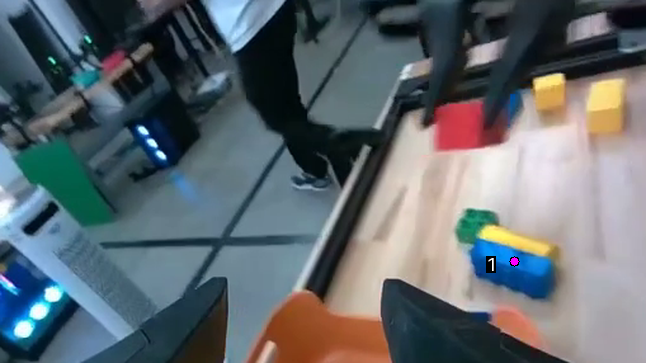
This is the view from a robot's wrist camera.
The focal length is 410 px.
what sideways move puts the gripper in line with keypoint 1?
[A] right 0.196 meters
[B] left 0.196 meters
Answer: [A] right 0.196 meters
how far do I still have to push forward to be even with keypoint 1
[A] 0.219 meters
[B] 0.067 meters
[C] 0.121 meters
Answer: [A] 0.219 meters
